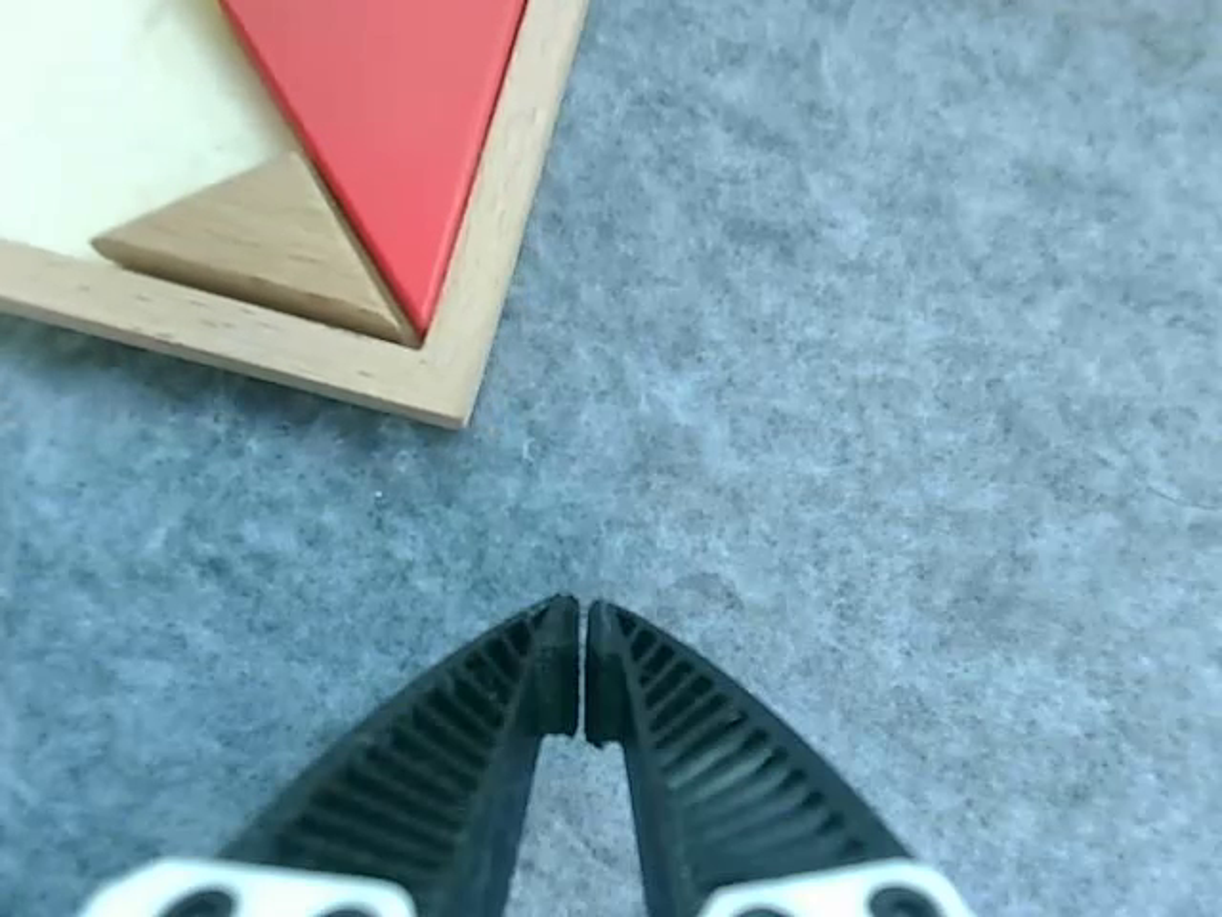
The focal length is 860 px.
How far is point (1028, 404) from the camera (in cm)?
16.0
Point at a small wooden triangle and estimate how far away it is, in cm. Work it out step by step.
Location: (260, 237)
Endpoints: (252, 303), (292, 154)
Apparent size = √((292 − 252)² + (303 − 154)²) = 154 px
True size ≈ 2.5 cm
Depth = focal length × true size ÷ apparent size = 860 × 2.5 ÷ 154 = 14.0 cm
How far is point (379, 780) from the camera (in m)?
0.089
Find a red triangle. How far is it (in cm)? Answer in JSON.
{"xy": [384, 85], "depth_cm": 14.2}
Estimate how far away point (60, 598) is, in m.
0.130
